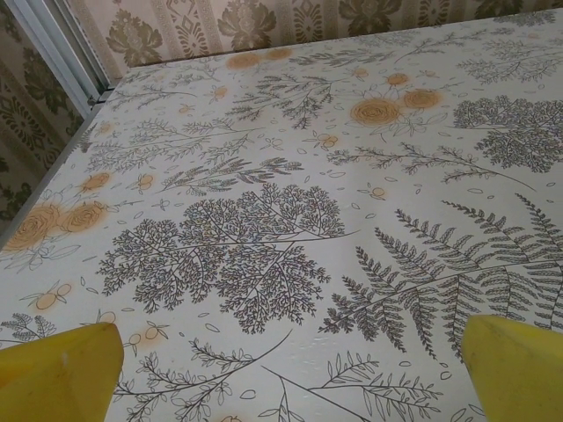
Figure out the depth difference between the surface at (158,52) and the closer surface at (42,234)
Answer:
Around 17.5 centimetres
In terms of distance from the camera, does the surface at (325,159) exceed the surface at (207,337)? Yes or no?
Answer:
Yes
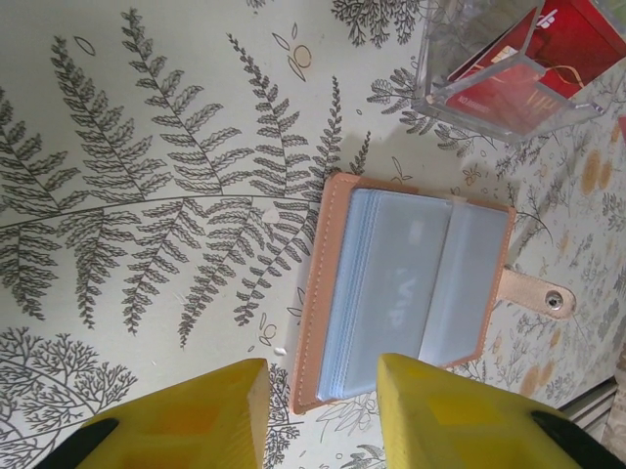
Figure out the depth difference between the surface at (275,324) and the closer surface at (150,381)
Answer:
Around 2.7 centimetres
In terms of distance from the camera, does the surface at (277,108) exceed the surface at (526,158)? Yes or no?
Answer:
No
